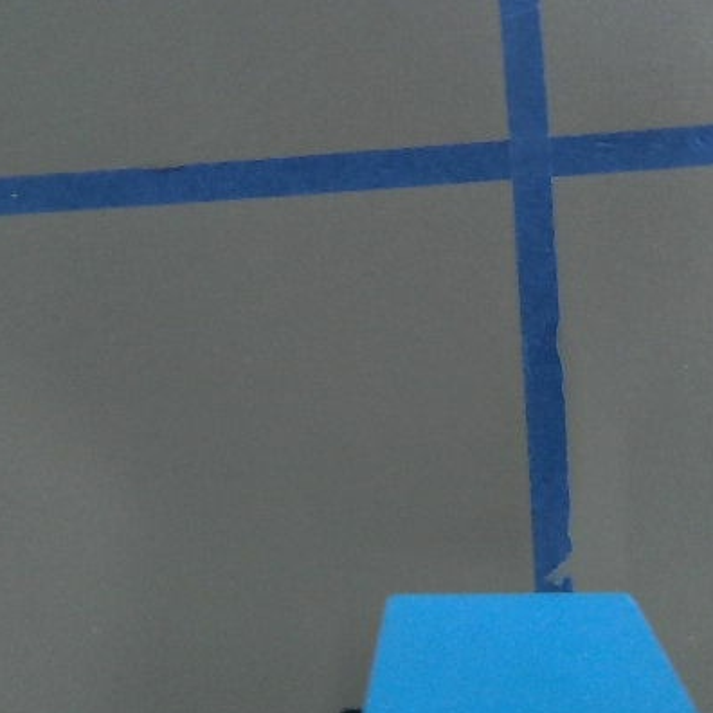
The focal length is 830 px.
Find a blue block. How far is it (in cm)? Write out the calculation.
Location: (488, 663)
Endpoints: (375, 664), (668, 664)
Span in pixels = 668 - 375 = 293 px
Physical span ≈ 4.7 cm
Depth = focal length * physical span / span in pixels = 830 * 4.7 / 293 = 13.3 cm
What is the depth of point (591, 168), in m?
0.207
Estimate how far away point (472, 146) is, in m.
0.210
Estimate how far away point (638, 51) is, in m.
0.206
